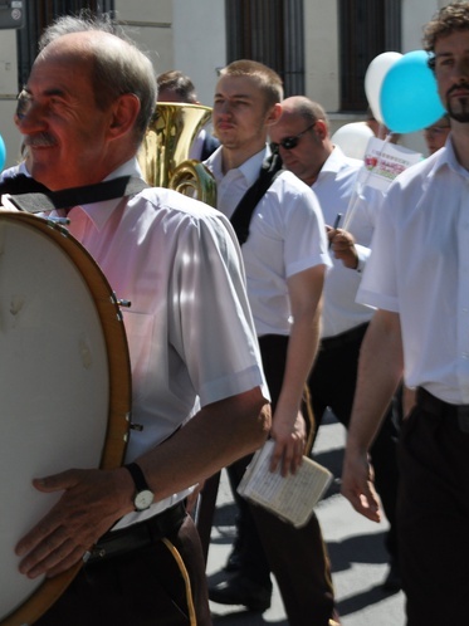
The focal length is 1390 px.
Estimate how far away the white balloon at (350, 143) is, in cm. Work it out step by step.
Edge pixels: (335, 131), (364, 158)
Real size ≈ 26.6 cm
Size in pixels = √((364 - 335)² + (158 - 131)²) = 40 px
Distance = focal length × real size / size in pixels = 1390 × 26.6 / 40 = 924.4 cm
